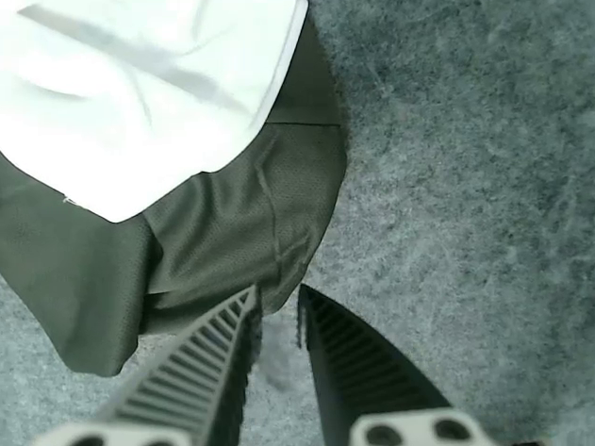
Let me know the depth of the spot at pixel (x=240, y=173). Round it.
17 cm

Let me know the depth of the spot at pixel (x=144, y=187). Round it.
16 cm

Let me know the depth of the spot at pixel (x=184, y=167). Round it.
16 cm

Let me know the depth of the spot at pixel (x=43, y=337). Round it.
23 cm

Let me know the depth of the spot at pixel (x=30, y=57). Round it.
14 cm

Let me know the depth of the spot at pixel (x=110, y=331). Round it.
18 cm

